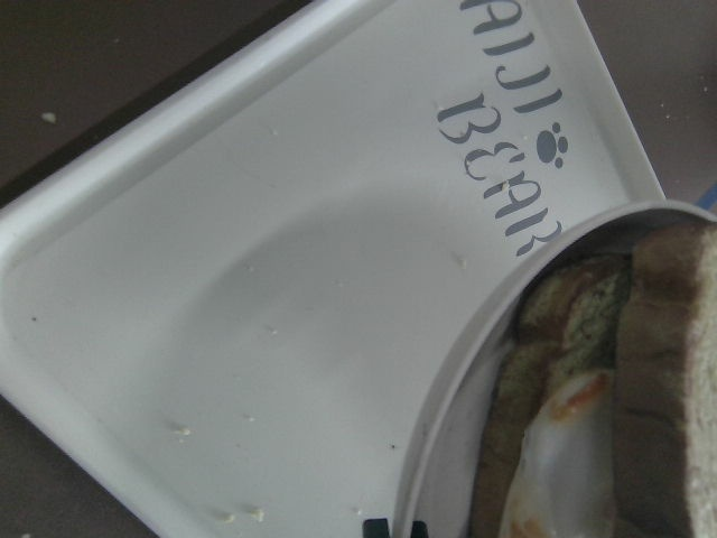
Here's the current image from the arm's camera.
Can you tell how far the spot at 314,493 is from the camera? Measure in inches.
Close to 8.3 inches.
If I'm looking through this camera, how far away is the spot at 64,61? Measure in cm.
Around 16.4 centimeters.
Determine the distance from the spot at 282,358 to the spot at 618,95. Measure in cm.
Estimated: 20.3 centimeters.
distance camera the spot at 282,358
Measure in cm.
About 20.1 centimeters.
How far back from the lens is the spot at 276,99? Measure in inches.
About 7.5 inches.
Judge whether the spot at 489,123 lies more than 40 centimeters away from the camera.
No.
